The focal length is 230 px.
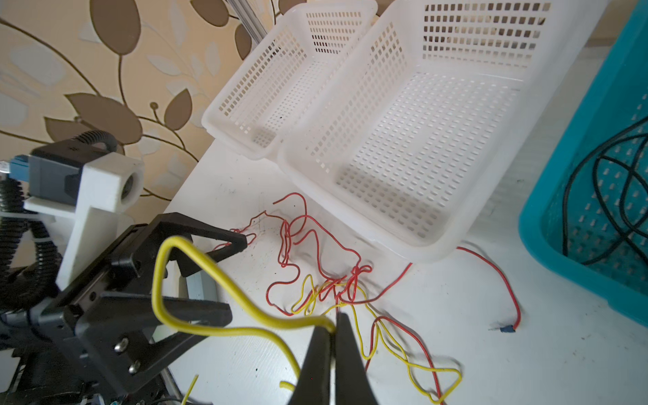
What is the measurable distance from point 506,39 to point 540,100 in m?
0.171

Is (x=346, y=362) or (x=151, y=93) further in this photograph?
(x=151, y=93)

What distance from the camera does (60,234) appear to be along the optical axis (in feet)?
0.518

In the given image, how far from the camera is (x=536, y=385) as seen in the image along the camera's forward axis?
0.686 ft

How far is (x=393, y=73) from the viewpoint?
40.4 cm

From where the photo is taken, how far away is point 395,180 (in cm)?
34.9

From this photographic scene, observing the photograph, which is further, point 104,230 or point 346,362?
point 104,230

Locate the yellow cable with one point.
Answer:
(156, 286)

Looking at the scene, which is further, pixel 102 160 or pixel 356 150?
pixel 356 150

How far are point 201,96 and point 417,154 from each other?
2.053ft

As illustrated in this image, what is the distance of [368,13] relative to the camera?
401mm

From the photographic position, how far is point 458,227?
193 mm

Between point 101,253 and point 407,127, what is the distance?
1.310 feet

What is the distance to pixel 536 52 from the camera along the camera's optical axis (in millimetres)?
289

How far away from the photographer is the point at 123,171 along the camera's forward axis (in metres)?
0.152

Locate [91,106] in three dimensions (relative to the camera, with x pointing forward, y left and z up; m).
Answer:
(0.513, 0.504, 0.197)

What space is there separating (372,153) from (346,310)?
0.235 metres

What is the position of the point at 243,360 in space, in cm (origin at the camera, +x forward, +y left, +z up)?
(35.1, 11.8, -22.0)
